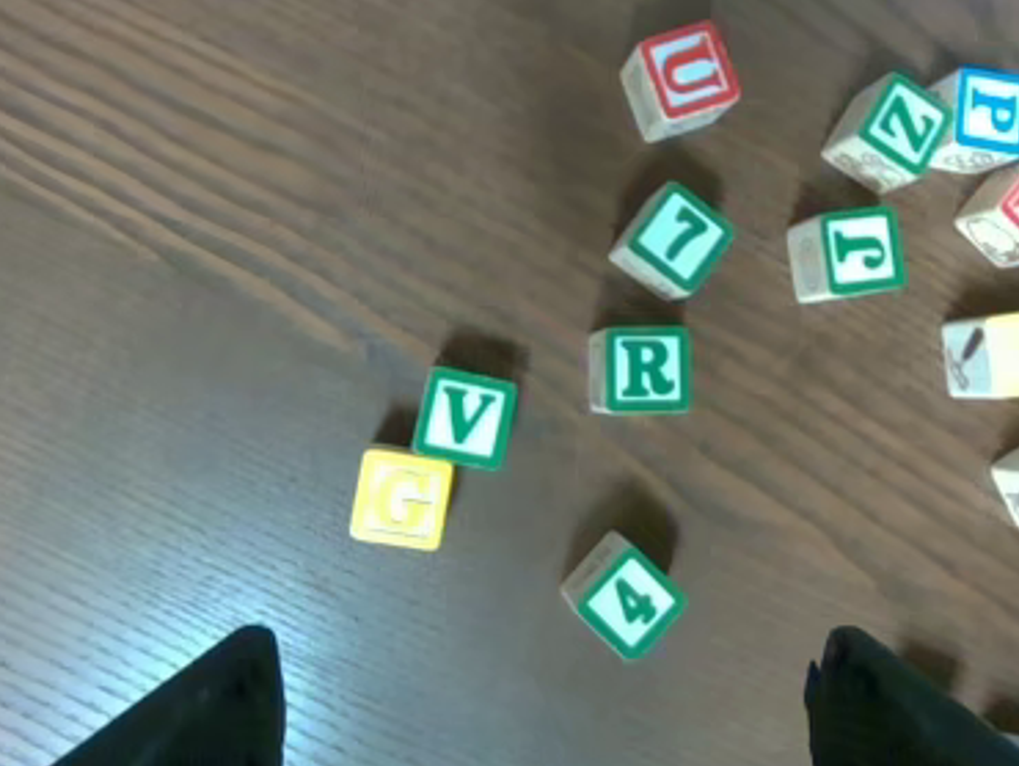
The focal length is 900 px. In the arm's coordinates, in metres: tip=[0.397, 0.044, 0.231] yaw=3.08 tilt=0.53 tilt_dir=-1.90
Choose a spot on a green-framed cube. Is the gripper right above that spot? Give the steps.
Green-framed cube: at (673, 246)
Going straight down, the gripper lands at: (439, 491)
Error right in the picture: about 0.080 m
Error up in the picture: about 0.085 m
Picture right, in the arm's axes = (cos(yaw), sin(yaw)) = (cos(3.08), sin(3.08)) = (-0.998, 0.062)
Picture up, in the arm's axes = (-sin(yaw), cos(yaw)) = (-0.062, -0.998)
Move = error right * picture right + error up * picture up = 0.080 * (-0.998, 0.062) + 0.085 * (-0.062, -0.998) = (-0.085, -0.080) m
Target = tip + move = (0.397, 0.044) + (-0.085, -0.080) = (0.312, -0.036) m
Length of the move = sqrt((-0.085)^2 + (-0.080)^2) = 0.117 m
Lined up (within 0.02 m)? 0.117 >= 0.02, so no
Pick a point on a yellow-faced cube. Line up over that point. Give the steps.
Yellow-faced cube: at (397, 513)
Going straight down, the gripper lands at: (439, 491)
Error right in the picture: about -0.014 m
Error up in the picture: about -0.008 m
Picture right, in the arm's axes = (cos(yaw), sin(yaw)) = (cos(3.08), sin(3.08)) = (-0.998, 0.062)
Picture up, in the arm's axes = (-sin(yaw), cos(yaw)) = (-0.062, -0.998)
Move = error right * picture right + error up * picture up = -0.014 * (-0.998, 0.062) + (-0.008) * (-0.062, -0.998) = (0.014, 0.007) m
Target = tip + move = (0.397, 0.044) + (0.014, 0.007) = (0.411, 0.051) m
Length of the move = sqrt(0.014^2 + 0.007^2) = 0.016 m
Lined up already (within 0.02 m)? 0.016 < 0.02, so yes
